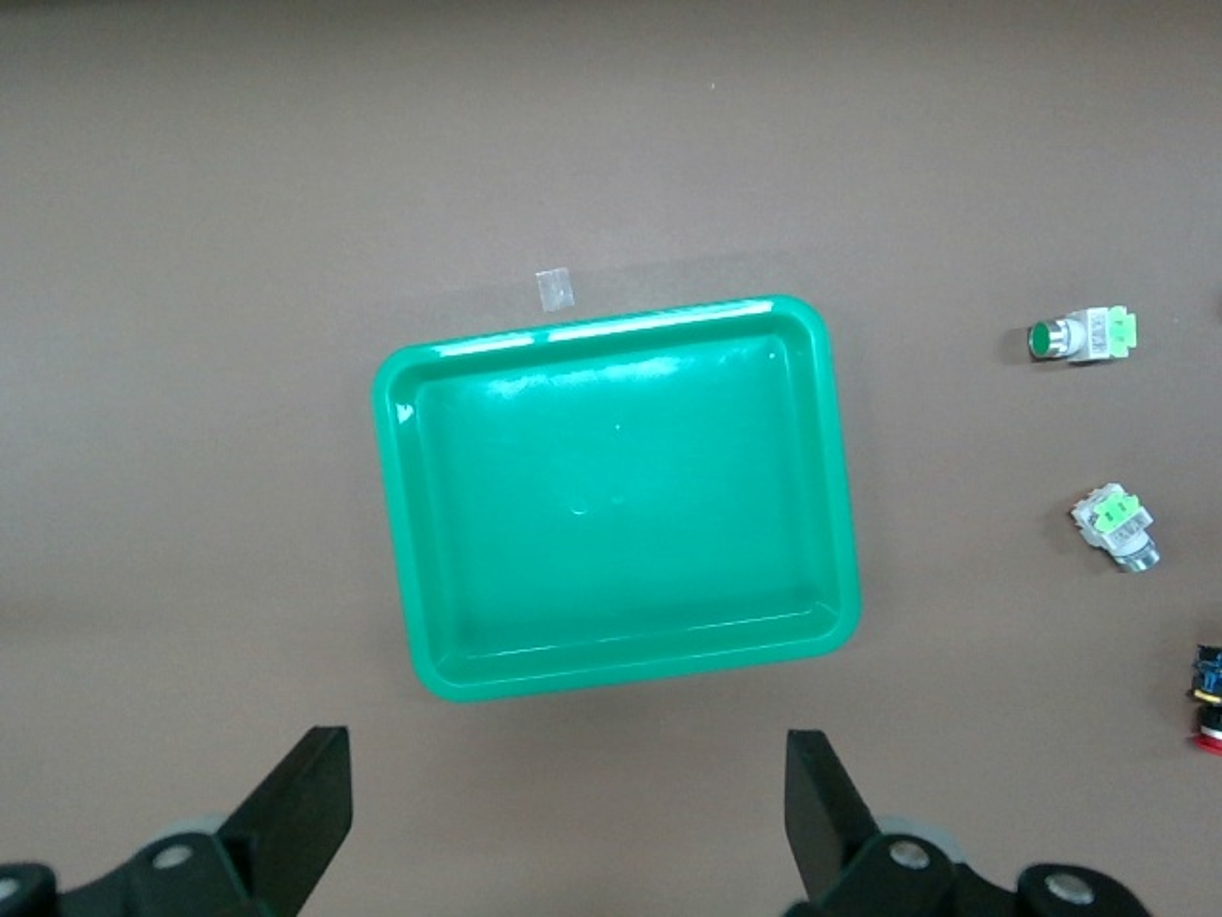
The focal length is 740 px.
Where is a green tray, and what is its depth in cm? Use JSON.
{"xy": [617, 491], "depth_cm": 57.2}
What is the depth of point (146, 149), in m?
0.552
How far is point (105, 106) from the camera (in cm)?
55.0
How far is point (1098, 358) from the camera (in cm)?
54.6
